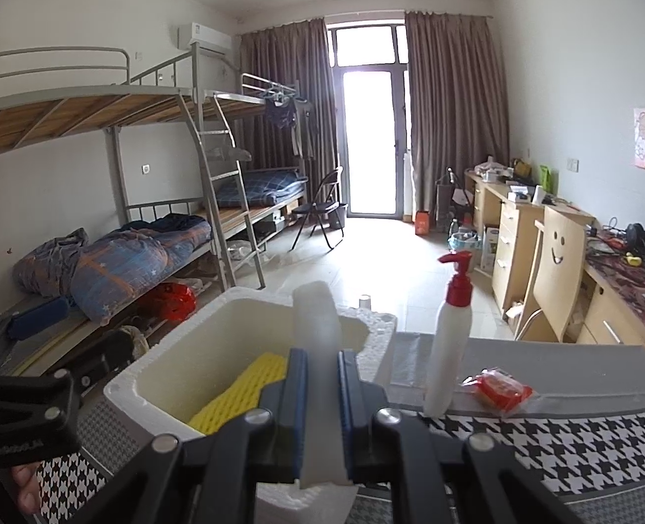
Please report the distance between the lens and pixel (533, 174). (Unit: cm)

224.4cm

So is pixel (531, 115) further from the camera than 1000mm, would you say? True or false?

true

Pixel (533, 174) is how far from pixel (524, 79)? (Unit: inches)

38.9in

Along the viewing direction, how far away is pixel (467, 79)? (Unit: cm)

278.3cm

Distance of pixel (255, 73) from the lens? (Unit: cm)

342.3cm

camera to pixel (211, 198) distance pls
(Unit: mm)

1711mm

